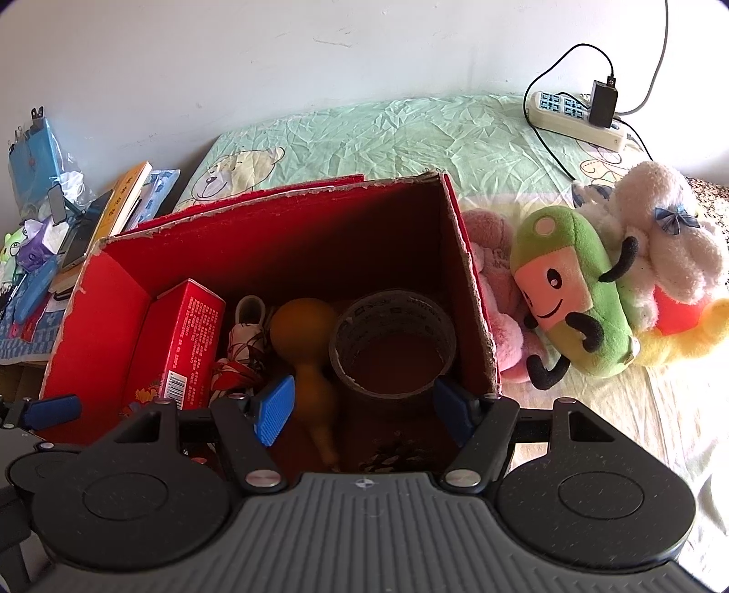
**Give the pixel coordinates of the small red printed carton.**
(182, 338)

**Is the spot at pixel (167, 36) nearer than 6.6 inches to the camera or not? Reply YES or NO.**
NO

**Which is farther from the spot the photo was taken from, the spot at pixel (625, 231) or the spot at pixel (148, 136)? Reply in plain English.**
I'd go with the spot at pixel (148, 136).

**Point to the big red cardboard box.**
(119, 283)

